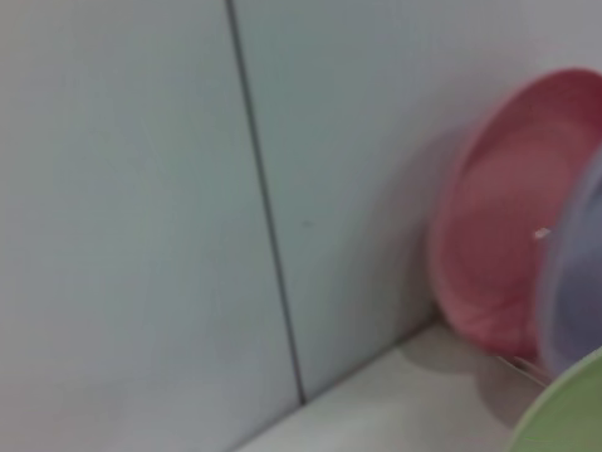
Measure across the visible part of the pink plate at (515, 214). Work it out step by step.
True size ≈ 18.5 cm
Edge pixels: (466, 338), (559, 70)
Size in the image = √((559 - 466)² + (338 - 70)²) = 284 px
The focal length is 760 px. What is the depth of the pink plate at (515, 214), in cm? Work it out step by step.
Distance from the camera = focal length · true size / size in the image = 760 · 18.5 / 284 = 49.5 cm
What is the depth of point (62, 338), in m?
0.417
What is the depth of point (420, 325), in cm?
59.2
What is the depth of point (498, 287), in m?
0.543
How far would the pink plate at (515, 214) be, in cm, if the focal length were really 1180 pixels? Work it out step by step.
Distance from the camera = focal length · true size / size in the image = 1180 · 18.5 / 284 = 76.9 cm
